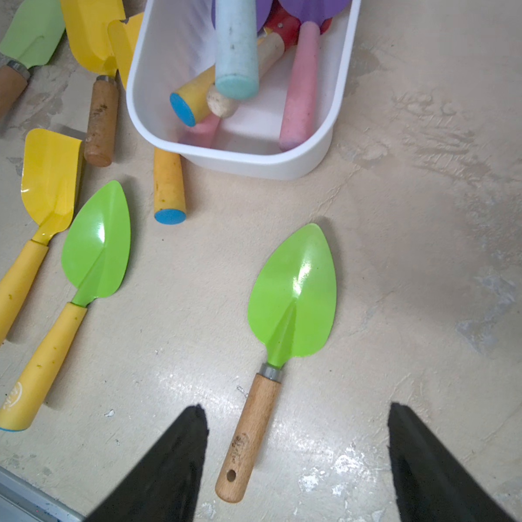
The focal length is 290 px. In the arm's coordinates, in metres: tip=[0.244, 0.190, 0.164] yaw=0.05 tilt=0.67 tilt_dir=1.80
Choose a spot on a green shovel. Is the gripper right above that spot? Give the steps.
Green shovel: at (296, 289)
Where the gripper would land: (320, 361)
Gap right in the image ≈ -0.020 m
Gap up in the image ≈ 0.055 m
Image right, in the arm's axes = (cos(yaw), sin(yaw)) = (cos(0.05), sin(0.05)) = (0.999, 0.050)
Image up, in the arm's axes = (-sin(yaw), cos(yaw)) = (-0.050, 0.999)
Move = gap right * image right + gap up * image up = -0.020 * (0.999, 0.050) + 0.055 * (-0.050, 0.999) = (-0.023, 0.054) m
Goal = tip + move = (0.244, 0.190) + (-0.023, 0.054) = (0.221, 0.244) m
Length of the move = sqrt((-0.023)^2 + 0.054^2) = 0.059 m
Lined up (within 0.02 m)? 0.059 >= 0.02, so no
